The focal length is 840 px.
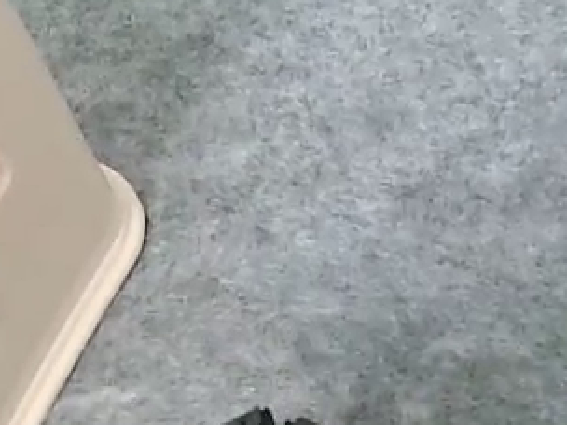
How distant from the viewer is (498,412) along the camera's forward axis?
0.569 ft

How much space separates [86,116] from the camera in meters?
0.220

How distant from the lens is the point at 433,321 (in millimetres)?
184

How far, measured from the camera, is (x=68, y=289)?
0.183 m

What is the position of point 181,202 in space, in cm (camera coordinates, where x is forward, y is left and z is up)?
(20.5, 2.4, 0.2)

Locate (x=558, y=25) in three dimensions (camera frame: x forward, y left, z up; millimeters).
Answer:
(217, -70, 48)

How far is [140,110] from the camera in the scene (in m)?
0.219

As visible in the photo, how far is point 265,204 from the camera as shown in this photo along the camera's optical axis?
7.97 inches

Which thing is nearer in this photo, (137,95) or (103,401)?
(103,401)

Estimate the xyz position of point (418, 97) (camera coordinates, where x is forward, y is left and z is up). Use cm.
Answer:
(21.2, -3.4, 2.8)

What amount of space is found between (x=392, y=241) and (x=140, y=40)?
8.7 centimetres

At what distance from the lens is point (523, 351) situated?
0.179 meters

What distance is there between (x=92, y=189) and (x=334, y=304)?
58 mm

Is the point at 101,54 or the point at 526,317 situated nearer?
the point at 526,317

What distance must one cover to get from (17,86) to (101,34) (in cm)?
9.0

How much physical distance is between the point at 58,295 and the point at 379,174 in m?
0.079

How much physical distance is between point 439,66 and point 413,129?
0.020 meters

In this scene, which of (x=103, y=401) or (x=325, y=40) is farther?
(x=325, y=40)

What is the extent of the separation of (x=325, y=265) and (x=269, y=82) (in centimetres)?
5.3

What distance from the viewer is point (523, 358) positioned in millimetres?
178

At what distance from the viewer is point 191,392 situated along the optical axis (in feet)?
0.603
